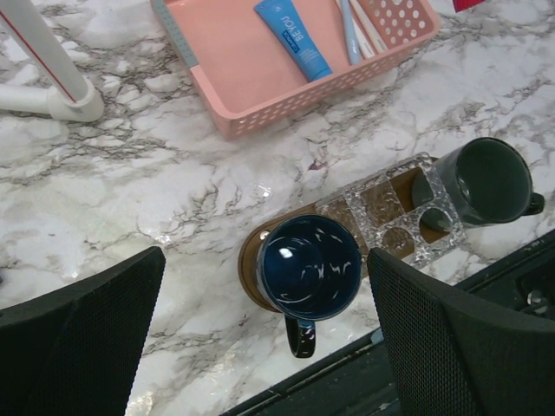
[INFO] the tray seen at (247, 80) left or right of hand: left
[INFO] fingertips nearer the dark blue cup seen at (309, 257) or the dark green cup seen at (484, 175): the dark blue cup
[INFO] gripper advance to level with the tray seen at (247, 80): 12.4 in
